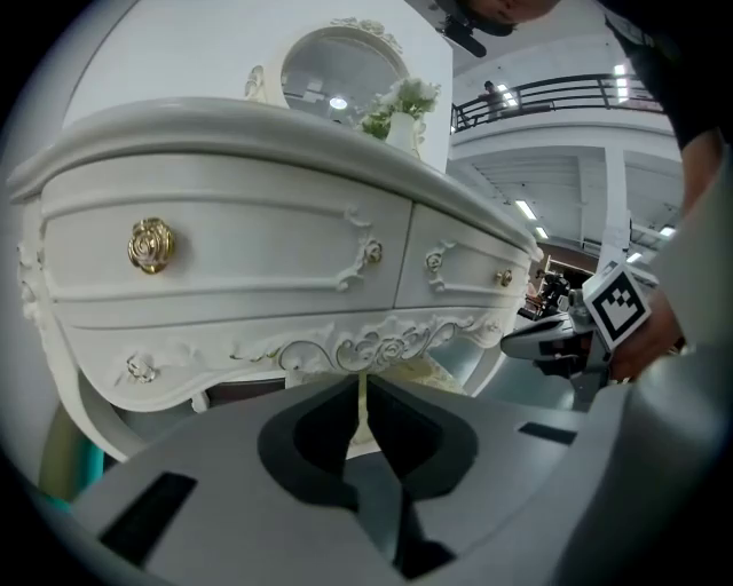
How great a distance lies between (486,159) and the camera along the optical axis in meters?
1.82

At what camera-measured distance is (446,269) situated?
0.597 ft

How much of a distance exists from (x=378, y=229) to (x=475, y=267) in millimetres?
155

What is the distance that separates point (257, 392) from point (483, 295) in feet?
2.72

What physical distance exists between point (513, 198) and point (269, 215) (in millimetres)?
4792

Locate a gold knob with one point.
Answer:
[150,245]

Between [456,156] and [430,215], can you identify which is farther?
[456,156]

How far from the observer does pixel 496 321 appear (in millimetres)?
277

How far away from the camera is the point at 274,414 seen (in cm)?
6.2

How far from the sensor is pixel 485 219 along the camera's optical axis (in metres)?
0.17

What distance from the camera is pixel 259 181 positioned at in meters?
0.08

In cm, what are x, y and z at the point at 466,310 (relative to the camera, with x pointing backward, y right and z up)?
(-23.2, 15.1, -2.7)

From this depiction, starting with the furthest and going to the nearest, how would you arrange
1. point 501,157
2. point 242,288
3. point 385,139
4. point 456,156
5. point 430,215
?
point 456,156
point 501,157
point 385,139
point 430,215
point 242,288

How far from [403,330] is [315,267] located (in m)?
0.12

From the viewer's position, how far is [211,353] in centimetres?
9.9

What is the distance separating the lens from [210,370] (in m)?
0.10

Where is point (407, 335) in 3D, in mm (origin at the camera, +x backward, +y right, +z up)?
(-193, 50, -50)

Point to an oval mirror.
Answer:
[338,74]

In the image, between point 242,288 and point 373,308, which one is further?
point 373,308
